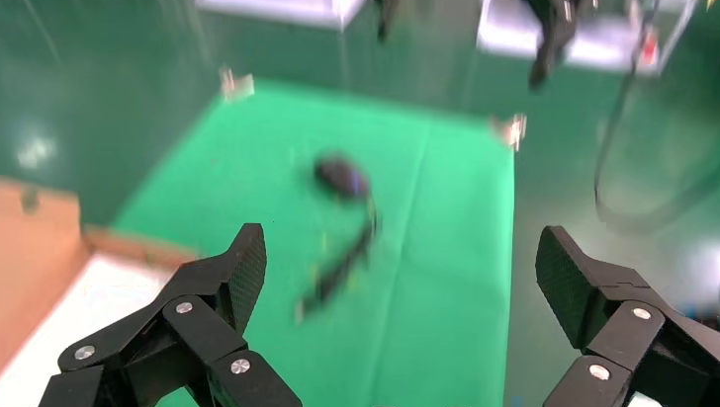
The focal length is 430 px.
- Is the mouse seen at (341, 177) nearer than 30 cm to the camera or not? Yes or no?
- No.
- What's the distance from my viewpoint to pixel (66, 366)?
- 8.9 cm.
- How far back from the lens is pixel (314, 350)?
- 43.0 cm.
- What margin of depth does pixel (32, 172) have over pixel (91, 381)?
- 48.5 cm.
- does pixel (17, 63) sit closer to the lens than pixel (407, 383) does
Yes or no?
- No.
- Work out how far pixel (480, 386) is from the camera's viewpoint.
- 40.6 cm.
